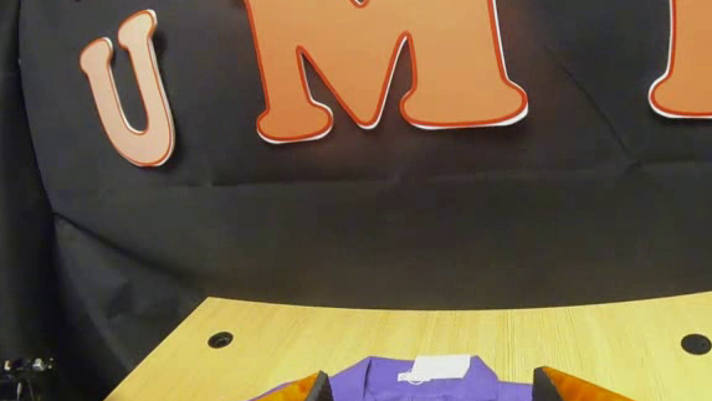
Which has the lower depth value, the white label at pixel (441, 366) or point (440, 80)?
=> Point (440, 80)
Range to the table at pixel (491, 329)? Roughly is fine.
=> Approximately 59cm
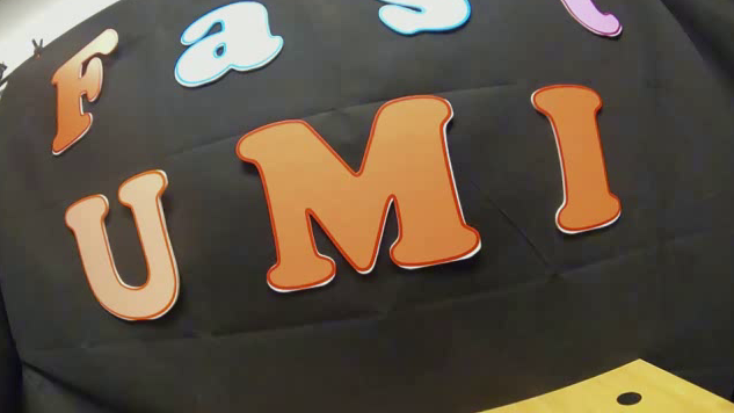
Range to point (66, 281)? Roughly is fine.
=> Approximately 27cm
